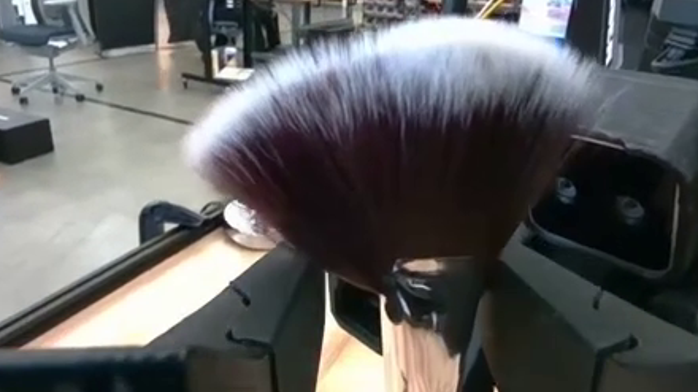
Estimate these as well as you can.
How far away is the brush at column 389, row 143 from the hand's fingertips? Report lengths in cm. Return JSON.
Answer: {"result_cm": 4.3}
